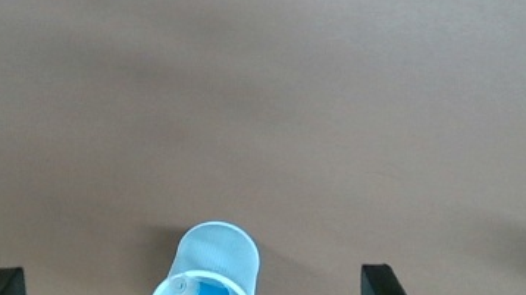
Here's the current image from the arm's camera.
> how far is the hand from the blue marker near (x=202, y=294) at the finger tips
I need it in millimetres.
414mm
